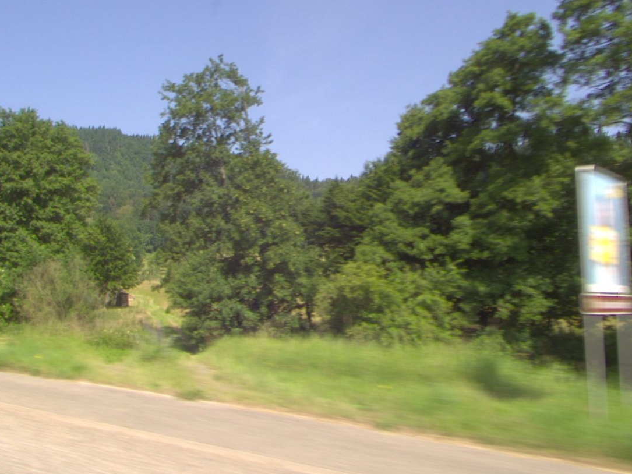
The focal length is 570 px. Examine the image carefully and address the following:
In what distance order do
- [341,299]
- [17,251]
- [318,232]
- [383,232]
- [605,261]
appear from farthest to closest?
[17,251] > [318,232] > [383,232] > [341,299] > [605,261]

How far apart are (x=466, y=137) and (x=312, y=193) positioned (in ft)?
45.4

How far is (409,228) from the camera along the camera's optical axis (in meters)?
28.3

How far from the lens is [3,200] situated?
51.4 meters

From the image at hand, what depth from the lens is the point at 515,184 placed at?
27.0 m

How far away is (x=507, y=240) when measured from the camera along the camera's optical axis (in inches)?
1027

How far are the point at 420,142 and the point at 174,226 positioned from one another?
610 inches

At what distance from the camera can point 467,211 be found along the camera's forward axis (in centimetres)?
3119

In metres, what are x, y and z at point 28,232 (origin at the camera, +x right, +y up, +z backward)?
(-25.61, 0.46, -49.13)

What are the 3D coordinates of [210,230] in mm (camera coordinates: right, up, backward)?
(-6955, 378, -37130)

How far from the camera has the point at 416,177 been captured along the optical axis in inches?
1148

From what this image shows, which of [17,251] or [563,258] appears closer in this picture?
[563,258]

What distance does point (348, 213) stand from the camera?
31574 millimetres

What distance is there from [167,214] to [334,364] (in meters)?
32.2

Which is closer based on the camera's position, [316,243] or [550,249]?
[550,249]

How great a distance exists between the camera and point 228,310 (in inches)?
1186

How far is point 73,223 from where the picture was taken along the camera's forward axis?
51.1m

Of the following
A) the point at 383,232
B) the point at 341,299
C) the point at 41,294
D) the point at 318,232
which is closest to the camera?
the point at 341,299

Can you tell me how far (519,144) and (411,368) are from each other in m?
24.3

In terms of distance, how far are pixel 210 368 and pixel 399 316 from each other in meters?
17.5

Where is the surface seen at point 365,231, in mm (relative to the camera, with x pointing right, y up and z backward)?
(2587, 264, -30736)

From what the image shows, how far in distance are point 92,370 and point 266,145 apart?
30662 mm

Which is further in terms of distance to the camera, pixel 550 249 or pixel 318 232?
pixel 318 232
